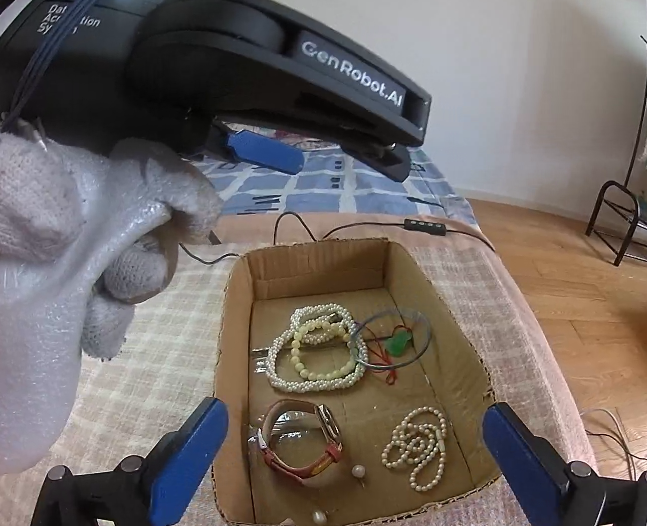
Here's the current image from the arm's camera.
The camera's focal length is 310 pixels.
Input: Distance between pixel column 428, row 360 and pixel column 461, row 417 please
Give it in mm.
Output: Estimated: 64 millimeters.
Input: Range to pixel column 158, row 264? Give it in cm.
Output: I'd estimate 9.1 centimeters.
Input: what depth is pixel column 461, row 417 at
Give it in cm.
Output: I'd estimate 18.9 centimeters.
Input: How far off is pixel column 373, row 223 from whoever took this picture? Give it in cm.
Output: 48.8 centimeters or so.
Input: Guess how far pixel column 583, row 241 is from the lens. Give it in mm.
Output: Maybe 1212 millimeters.
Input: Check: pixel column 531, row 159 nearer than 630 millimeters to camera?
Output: No.
